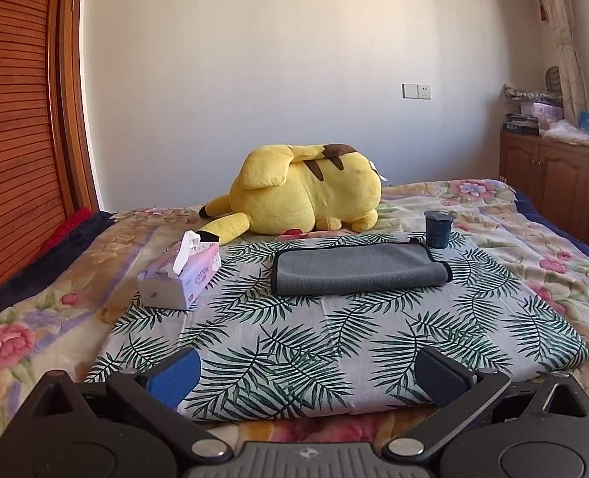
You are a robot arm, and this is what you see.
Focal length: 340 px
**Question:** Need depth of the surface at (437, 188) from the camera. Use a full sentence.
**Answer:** The camera's distance to the surface at (437, 188) comes out to 1066 mm.

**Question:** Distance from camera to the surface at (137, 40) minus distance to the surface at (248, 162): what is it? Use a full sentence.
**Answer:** The depth of the surface at (137, 40) exceeds that of the surface at (248, 162) by 705 mm.

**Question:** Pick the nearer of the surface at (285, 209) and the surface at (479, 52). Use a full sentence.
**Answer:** Of the surface at (285, 209) and the surface at (479, 52), the one in front from the camera's view is the surface at (285, 209).

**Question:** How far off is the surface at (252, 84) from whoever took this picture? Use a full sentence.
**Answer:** The distance between the lens and the surface at (252, 84) is 1610 mm.

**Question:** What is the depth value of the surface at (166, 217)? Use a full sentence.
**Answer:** The surface at (166, 217) has a depth from the camera of 976 mm.

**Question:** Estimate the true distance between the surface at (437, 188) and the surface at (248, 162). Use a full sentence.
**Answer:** The surface at (437, 188) and the surface at (248, 162) are 668 mm apart.

